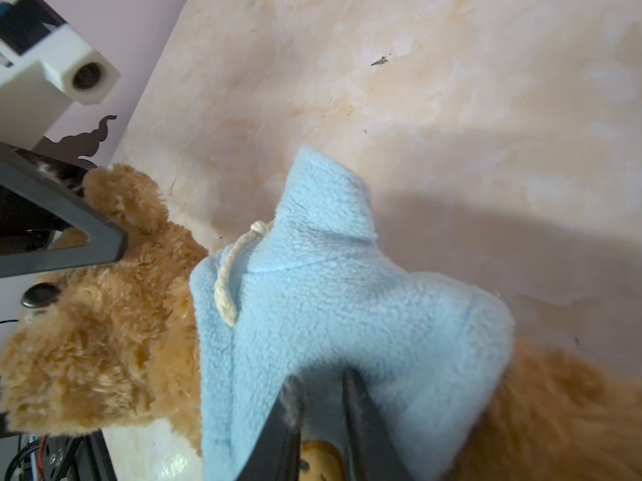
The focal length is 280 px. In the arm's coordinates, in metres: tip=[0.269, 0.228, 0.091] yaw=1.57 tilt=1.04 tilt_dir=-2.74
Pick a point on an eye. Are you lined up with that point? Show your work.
Eye: pixel (39, 297)
Going straight down, the gripper lands at: (316, 386)
Offset right in the image ≈ -0.150 m
Offset up in the image ≈ 0.039 m
Image right, in the arm's axes = (cos(yaw), sin(yaw)) = (cos(1.57), sin(1.57)) = (0.001, 1.000)
Image up, in the arm's axes = (-sin(yaw), cos(yaw)) = (-1.000, 0.001)
Move = offset right * image right + offset up * image up = -0.150 * (0.001, 1.000) + 0.039 * (-1.000, 0.001) = (-0.039, -0.150) m
New position = tip + move = (0.269, 0.228) + (-0.039, -0.150) = (0.230, 0.078) m
Distance to move = sqrt((-0.039)^2 + (-0.150)^2) = 0.155 m
Lined up (within 0.02 m)? 0.155 >= 0.02, so no
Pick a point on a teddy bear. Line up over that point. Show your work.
Teddy bear: pixel (98, 365)
Going straight down, the gripper lands at: (316, 386)
Offset right in the image ≈ -0.121 m
Offset up in the image ≈ 0.007 m
Image right, in the arm's axes = (cos(yaw), sin(yaw)) = (cos(1.57), sin(1.57)) = (0.001, 1.000)
Image up, in the arm's axes = (-sin(yaw), cos(yaw)) = (-1.000, 0.001)
Move = offset right * image right + offset up * image up = -0.121 * (0.001, 1.000) + 0.007 * (-1.000, 0.001) = (-0.007, -0.121) m
New position = tip + move = (0.269, 0.228) + (-0.007, -0.121) = (0.262, 0.107) m
Distance to move = sqrt((-0.007)^2 + (-0.121)^2) = 0.121 m
Already lined up (within 0.02 m)? 0.121 >= 0.02, so no
